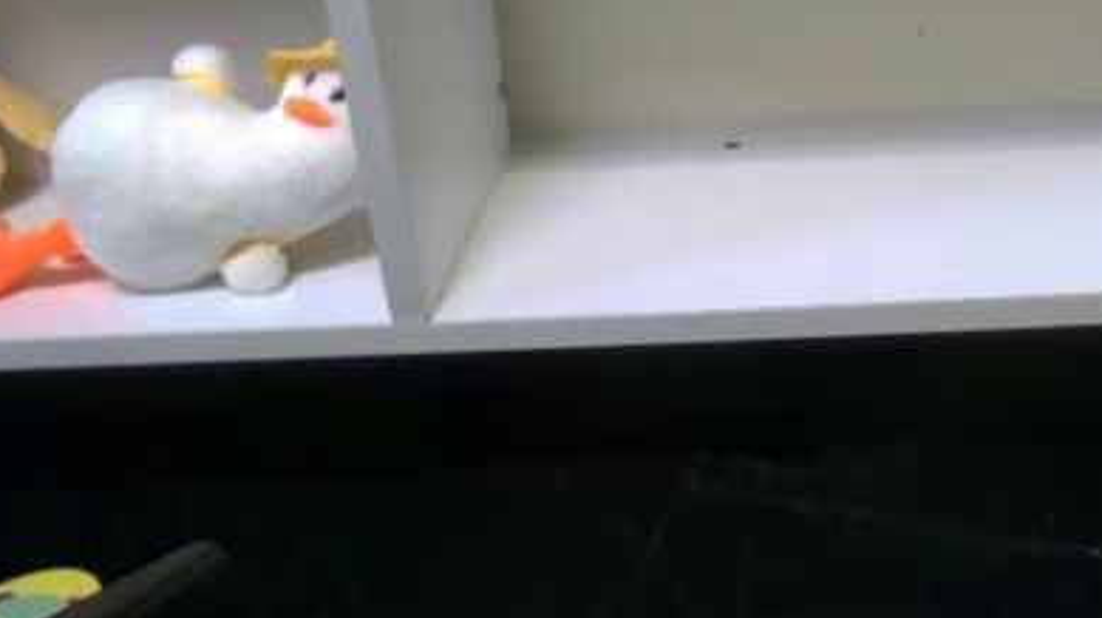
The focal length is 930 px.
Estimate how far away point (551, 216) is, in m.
0.382
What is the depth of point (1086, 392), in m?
0.404
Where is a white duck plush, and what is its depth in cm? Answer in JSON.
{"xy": [196, 177], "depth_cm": 31.6}
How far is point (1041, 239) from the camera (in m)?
0.343
